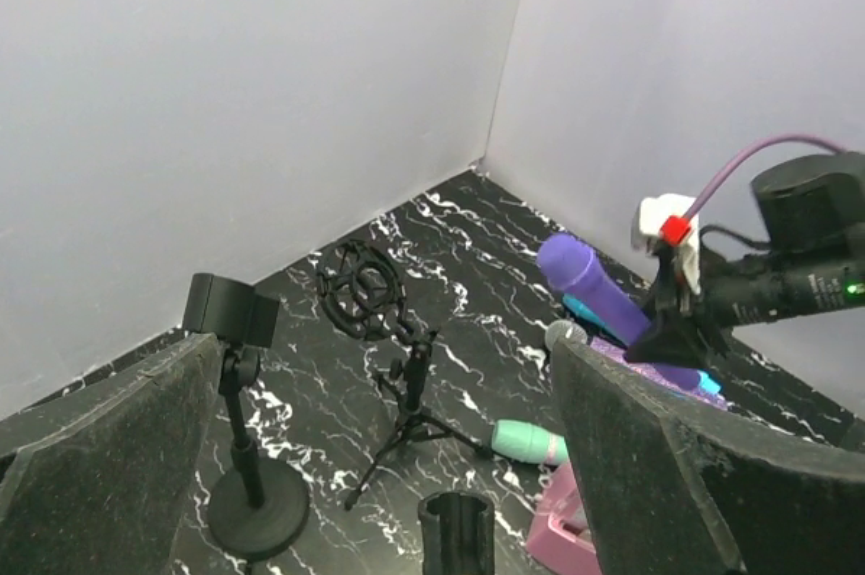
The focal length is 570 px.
Centering the tool tip on the purple microphone calls for a sideways translation of 17 centimetres right.
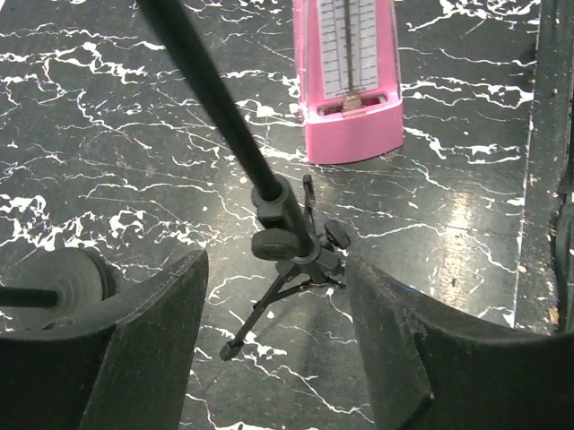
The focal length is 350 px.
Centering the tool tip on the pink metronome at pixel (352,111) calls for a sideways translation of 6 centimetres right.
